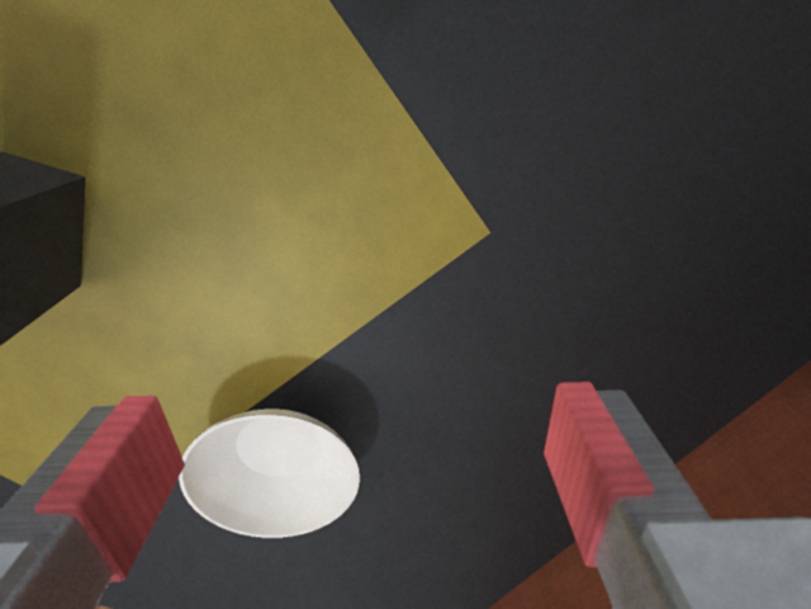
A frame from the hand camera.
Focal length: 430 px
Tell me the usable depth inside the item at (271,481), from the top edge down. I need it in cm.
2.6
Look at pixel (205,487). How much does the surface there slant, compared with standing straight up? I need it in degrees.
36
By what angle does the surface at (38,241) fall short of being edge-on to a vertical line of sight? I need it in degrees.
0
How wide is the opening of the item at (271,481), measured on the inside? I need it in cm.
9.7
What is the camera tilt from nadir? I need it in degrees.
28
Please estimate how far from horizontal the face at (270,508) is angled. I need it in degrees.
48
